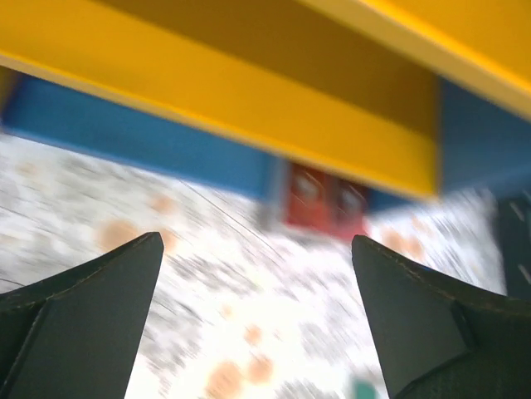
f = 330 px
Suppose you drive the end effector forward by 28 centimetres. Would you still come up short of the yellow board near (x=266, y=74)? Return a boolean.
false

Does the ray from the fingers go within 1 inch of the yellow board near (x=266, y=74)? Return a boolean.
true

